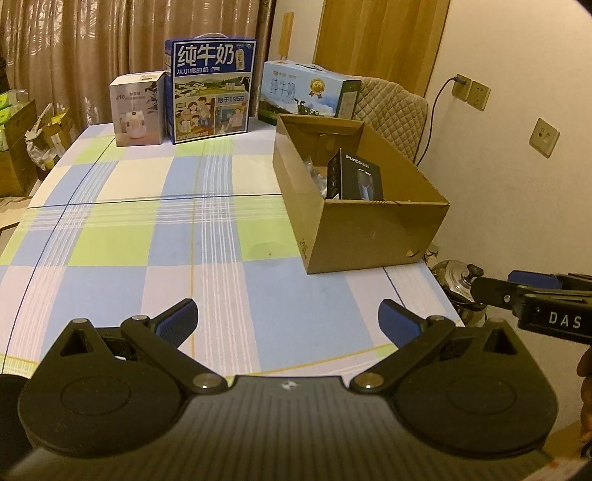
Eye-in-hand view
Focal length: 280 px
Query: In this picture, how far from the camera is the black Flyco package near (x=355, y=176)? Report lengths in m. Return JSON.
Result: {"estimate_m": 0.400}
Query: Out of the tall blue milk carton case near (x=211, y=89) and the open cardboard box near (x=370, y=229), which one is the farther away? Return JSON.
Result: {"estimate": "tall blue milk carton case"}
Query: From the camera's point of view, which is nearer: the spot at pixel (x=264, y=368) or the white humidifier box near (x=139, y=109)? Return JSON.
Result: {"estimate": "spot at pixel (x=264, y=368)"}
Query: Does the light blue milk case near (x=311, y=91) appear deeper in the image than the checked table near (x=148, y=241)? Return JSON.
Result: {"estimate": true}
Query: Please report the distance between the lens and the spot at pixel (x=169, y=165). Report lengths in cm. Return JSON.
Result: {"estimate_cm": 58.2}
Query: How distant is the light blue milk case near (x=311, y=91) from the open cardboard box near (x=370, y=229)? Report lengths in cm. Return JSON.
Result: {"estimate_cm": 51.4}
